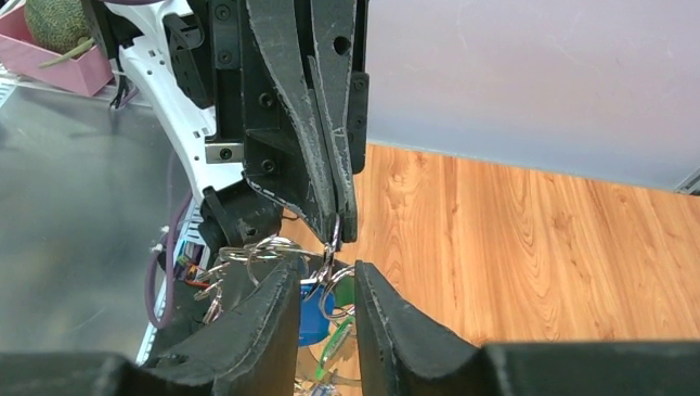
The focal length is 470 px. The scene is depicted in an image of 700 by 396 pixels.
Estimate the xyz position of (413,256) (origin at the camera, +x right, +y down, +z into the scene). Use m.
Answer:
(0.089, 0.083, 0.661)

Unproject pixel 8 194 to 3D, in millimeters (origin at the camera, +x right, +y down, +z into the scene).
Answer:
(-471, -5, 617)

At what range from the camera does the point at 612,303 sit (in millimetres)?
663

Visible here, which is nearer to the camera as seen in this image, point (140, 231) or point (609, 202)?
point (140, 231)

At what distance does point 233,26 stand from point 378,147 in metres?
0.591

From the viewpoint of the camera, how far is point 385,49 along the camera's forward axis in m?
0.710

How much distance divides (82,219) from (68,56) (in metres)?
0.257

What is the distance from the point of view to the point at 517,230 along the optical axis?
2.354 feet

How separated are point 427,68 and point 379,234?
269 mm

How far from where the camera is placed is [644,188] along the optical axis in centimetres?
82.1

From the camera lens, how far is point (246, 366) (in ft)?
0.225

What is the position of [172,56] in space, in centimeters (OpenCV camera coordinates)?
(-12.9, -10.2, 33.6)

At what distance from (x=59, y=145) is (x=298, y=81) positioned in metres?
0.653

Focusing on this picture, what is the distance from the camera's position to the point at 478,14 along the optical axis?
659 millimetres

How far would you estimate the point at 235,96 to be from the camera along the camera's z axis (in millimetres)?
216

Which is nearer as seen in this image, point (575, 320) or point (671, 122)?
point (575, 320)

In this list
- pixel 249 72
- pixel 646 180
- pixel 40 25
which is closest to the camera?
pixel 249 72

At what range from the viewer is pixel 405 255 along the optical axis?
0.659 meters

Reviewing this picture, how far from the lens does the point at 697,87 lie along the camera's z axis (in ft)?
2.356

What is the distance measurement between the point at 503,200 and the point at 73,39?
72.2 centimetres

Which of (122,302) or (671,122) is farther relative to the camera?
(671,122)

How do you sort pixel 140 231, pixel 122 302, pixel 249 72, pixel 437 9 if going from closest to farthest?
1. pixel 249 72
2. pixel 122 302
3. pixel 140 231
4. pixel 437 9

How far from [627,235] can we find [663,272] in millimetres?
72
